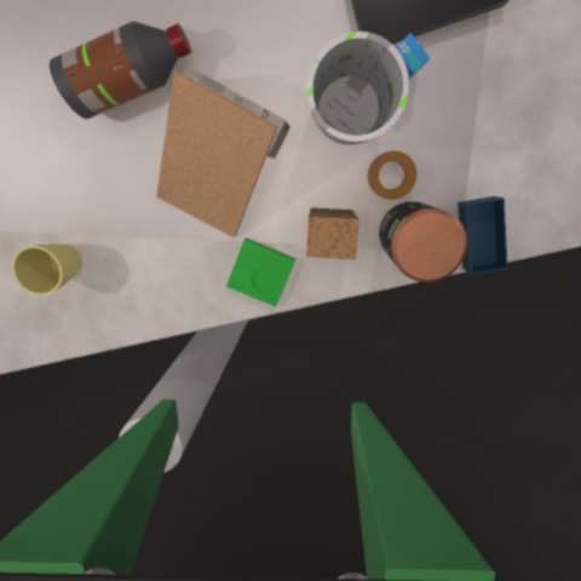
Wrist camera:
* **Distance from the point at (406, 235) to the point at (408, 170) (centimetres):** 11.1cm
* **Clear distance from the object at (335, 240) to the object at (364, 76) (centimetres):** 7.0cm
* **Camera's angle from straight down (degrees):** 16 deg
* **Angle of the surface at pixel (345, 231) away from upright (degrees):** 90 deg
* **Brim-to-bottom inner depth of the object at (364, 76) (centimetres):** 13.6cm
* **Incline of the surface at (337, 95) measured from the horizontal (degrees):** 0 deg
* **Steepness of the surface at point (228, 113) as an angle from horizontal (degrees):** 36 deg
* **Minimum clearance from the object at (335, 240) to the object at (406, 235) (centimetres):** 3.4cm
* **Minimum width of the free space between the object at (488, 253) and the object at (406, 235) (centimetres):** 2.3cm
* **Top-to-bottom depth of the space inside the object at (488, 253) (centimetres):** 2.9cm
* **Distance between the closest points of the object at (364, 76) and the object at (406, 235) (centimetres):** 8.0cm
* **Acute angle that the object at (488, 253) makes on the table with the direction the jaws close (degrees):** 80 deg
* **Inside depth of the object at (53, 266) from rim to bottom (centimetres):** 5.8cm
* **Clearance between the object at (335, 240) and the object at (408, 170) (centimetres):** 3.2cm
